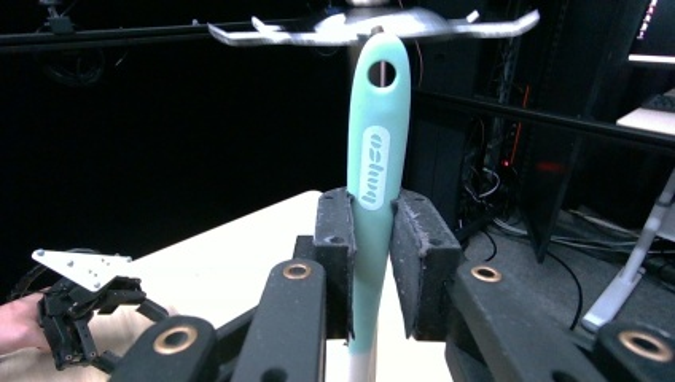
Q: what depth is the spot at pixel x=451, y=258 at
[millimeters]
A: 71 millimeters.
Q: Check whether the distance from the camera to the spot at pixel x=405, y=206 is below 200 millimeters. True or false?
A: True.
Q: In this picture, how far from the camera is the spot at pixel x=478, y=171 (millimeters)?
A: 1496 millimeters.
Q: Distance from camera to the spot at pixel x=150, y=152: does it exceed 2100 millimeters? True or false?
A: False.
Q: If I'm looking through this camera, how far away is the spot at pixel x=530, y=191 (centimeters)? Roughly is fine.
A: 149 centimeters.
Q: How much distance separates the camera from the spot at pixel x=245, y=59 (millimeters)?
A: 1137 millimeters.
